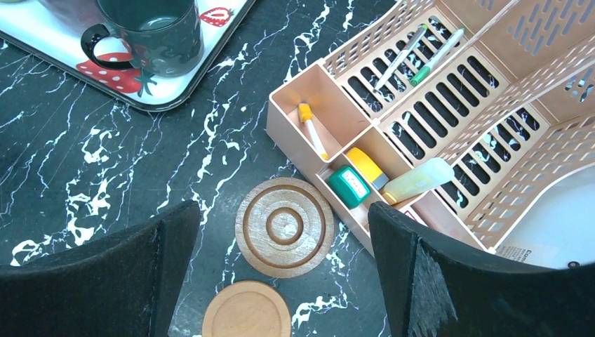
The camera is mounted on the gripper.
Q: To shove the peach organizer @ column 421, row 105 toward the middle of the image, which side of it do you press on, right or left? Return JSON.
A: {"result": "right"}
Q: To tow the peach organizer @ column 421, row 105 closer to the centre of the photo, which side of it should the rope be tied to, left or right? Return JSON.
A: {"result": "left"}
